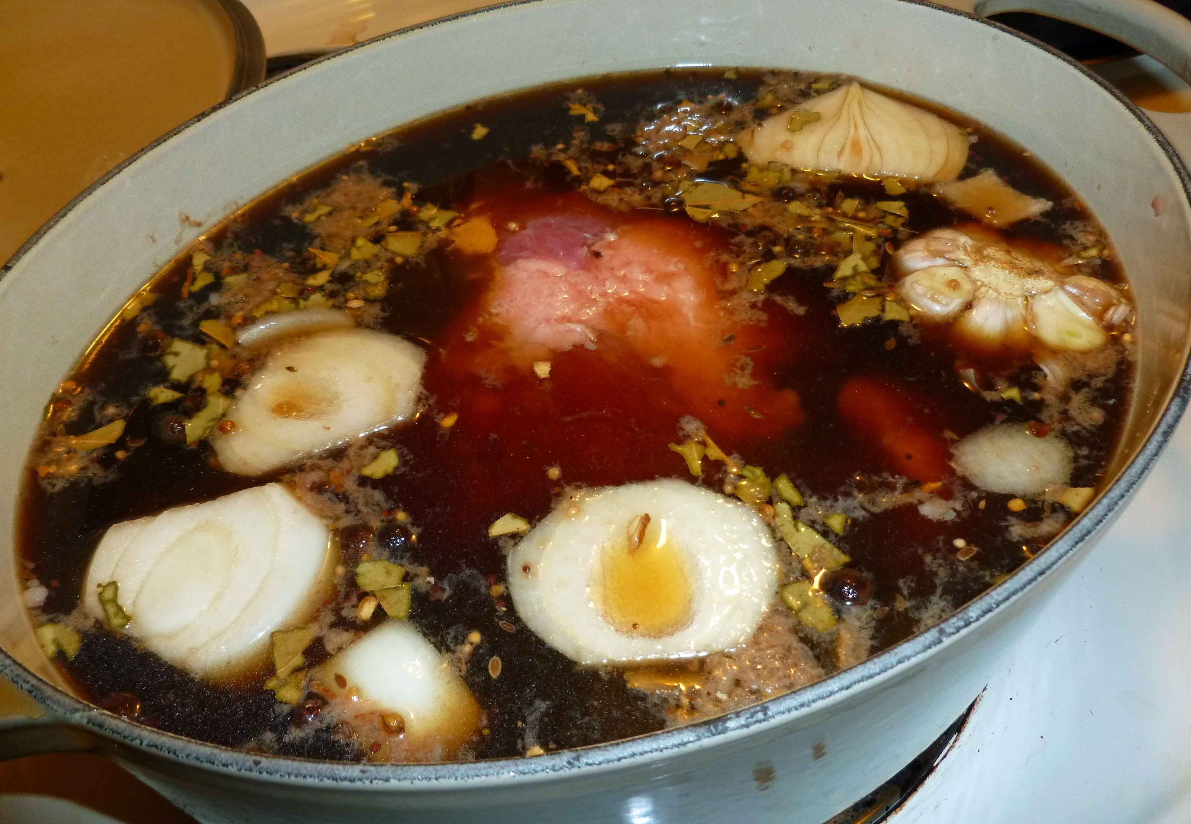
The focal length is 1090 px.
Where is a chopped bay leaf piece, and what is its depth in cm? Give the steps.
Location: (714, 199)
Opposite edges: (683, 199), (760, 200)
Span in the image = sqrt((760 - 683)^2 + (200 - 199)^2) = 77 px
True span ≈ 2.6 cm
Depth = focal length * true span / span in the image = 1090 * 2.6 / 77 = 36.8 cm
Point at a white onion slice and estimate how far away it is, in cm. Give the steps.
Location: (695, 563)
Opposite edges: (509, 585), (776, 563)
Span in the image = sqrt((776 - 509)^2 + (585 - 563)^2) = 268 px
True span ≈ 6.7 cm
Depth = focal length * true span / span in the image = 1090 * 6.7 / 268 = 27.2 cm
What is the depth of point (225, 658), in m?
0.270
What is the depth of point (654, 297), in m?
0.337
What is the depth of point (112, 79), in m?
0.404
